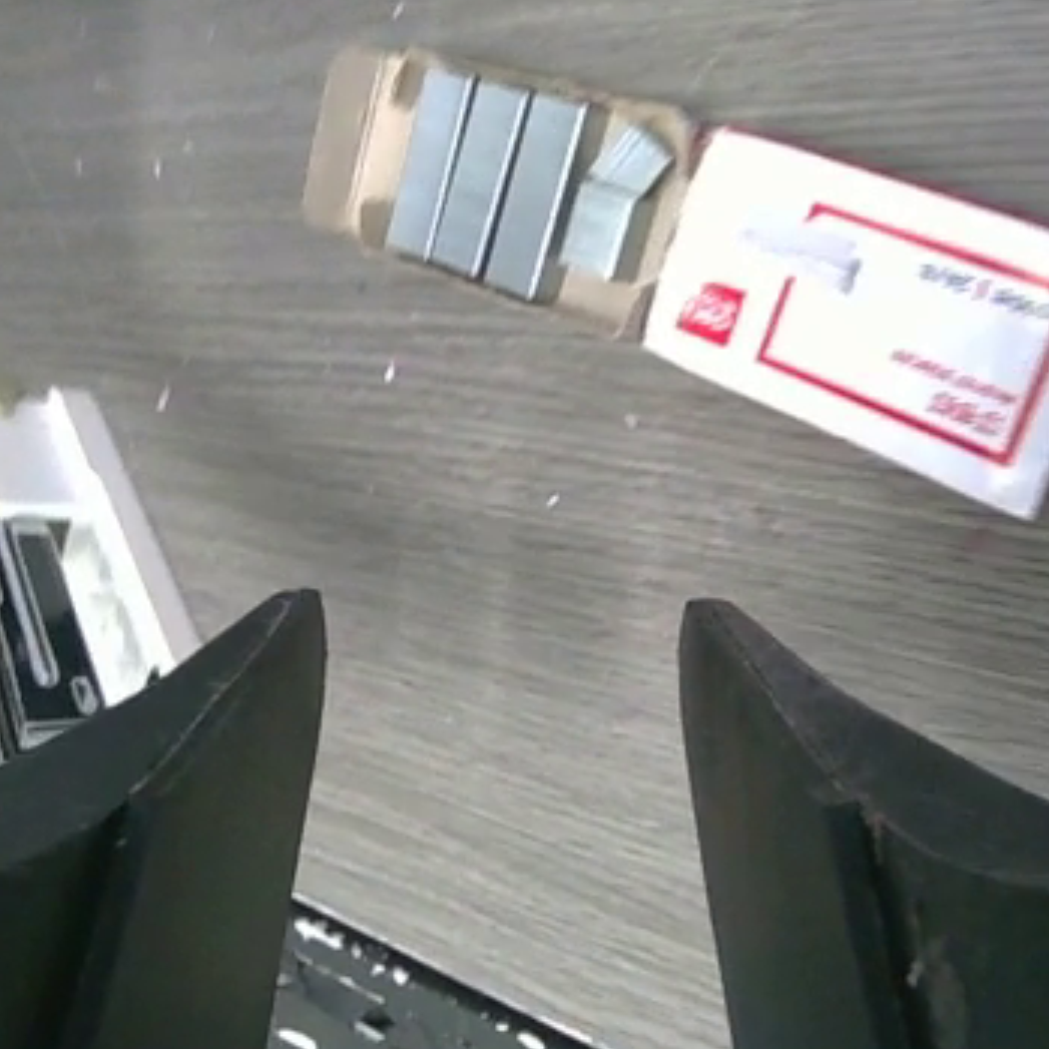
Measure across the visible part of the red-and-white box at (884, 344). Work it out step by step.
True span ~ 3.9 cm
Edges: (851, 444), (935, 193)
Span in the image = sqrt((935 - 851)**2 + (444 - 193)**2) = 265 px
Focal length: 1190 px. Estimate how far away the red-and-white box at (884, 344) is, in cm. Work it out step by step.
Distance from the camera = focal length * true span / span in the image = 1190 * 3.9 / 265 = 17.5 cm
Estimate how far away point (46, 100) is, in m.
0.323
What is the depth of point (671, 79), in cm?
20.9
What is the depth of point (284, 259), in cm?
27.1
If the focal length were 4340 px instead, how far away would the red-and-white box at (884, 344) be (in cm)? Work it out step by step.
Distance from the camera = focal length * true span / span in the image = 4340 * 3.9 / 265 = 63.9 cm
